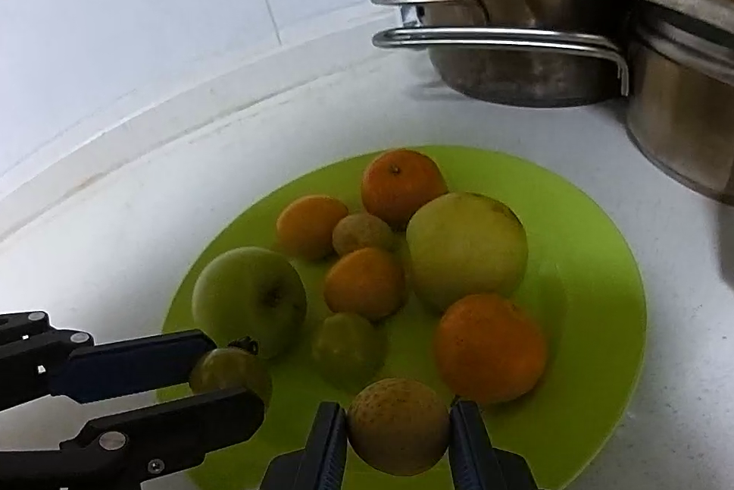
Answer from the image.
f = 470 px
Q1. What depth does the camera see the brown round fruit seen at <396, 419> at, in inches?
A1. Approximately 4.3 inches

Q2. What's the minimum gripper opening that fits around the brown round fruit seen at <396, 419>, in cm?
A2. Approximately 2.5 centimetres

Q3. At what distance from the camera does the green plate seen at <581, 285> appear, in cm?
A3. Approximately 18.6 centimetres

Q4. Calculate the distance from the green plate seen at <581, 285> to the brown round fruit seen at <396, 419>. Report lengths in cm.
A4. Approximately 11.5 centimetres

